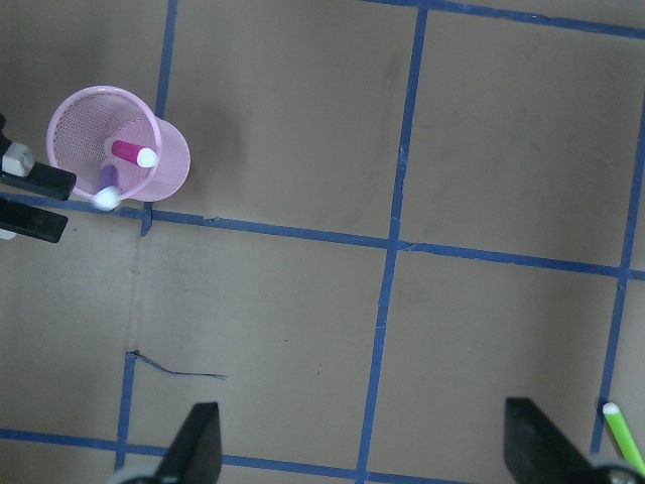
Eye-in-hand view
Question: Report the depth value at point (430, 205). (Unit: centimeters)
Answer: ~47.0 centimeters.

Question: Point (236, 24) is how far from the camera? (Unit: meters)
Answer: ~0.459 meters.

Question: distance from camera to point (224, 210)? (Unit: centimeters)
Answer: ~46.8 centimeters.

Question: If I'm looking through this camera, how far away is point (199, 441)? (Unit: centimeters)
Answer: ~12.3 centimeters.

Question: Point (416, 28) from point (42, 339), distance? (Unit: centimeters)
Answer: ~48.5 centimeters.

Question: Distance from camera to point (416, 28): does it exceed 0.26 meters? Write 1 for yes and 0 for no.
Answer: 1

